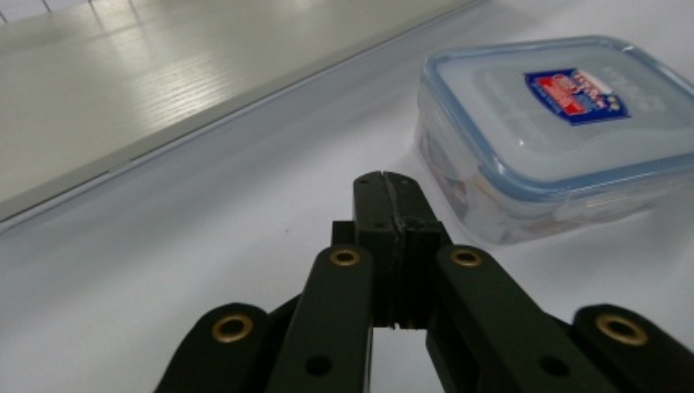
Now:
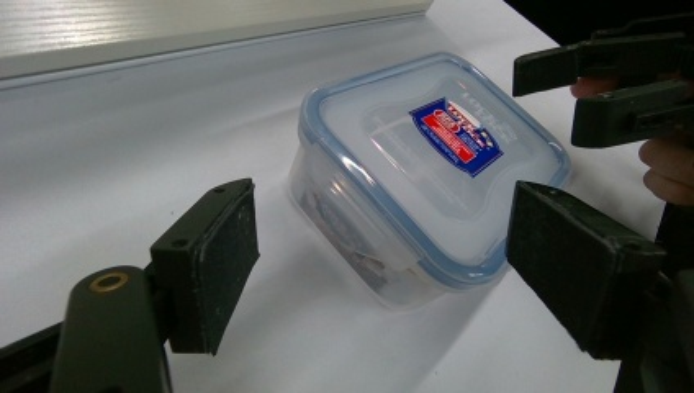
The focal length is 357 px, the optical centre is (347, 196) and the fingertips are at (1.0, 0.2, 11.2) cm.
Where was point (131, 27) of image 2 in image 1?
[233, 85]
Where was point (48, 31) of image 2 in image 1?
[179, 105]
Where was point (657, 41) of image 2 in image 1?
out of view
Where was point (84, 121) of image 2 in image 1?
[211, 169]
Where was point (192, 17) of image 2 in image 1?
[277, 63]
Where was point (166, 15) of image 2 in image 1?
[257, 68]
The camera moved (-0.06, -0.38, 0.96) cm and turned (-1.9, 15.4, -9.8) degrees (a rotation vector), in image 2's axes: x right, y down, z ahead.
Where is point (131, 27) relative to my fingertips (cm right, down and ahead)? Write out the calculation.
In image 1: (233, 85)
Lens distortion: small
Without the rotation = (233, 85) rotated by (1.9, -15.4, 9.8) degrees = (139, 27)
Shift in x = 139 - 131 = 8 px, too small to triangulate
Estimated depth: about 17.5 cm
Right of the camera: about -10.7 cm
Down from the camera: about -8.4 cm
From the fingertips = (right, down, depth) - fingertips = (-10.7, -8.4, 17.5) - (1.0, 0.2, 11.2) = (-11.7, -8.6, 6.3) cm
Between the fingers? no
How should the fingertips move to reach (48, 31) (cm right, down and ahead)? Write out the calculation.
In image 1: (179, 105)
Lens distortion: small, but there's too little parallax to triangulate reliably
Estimated depth: about 15.4 cm
Right of the camera = (x - centre x) * depth / focal length = (48 - 347) * 15.4 / 357 = -12.9 cm
Down from the camera = (y - centre y) * depth / focal length = (31 - 196) * 15.4 / 357 = -7.1 cm
From the fingertips = (right, down, depth) - fingertips = (-12.9, -7.1, 15.4) - (1.0, 0.2, 11.2) = (-13.9, -7.3, 4.2) cm
Between the fingers? no
